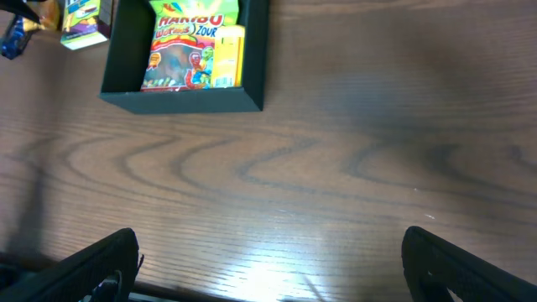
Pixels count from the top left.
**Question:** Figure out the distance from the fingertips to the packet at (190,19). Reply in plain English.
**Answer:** It measures 39.9 centimeters.

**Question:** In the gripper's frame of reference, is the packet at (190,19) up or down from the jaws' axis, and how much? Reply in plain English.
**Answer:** Shift 8.0 centimeters up.

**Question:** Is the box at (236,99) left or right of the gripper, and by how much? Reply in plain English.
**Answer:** My estimate is 3.8 centimeters to the left.

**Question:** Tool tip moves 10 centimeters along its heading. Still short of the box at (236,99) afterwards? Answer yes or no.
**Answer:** yes

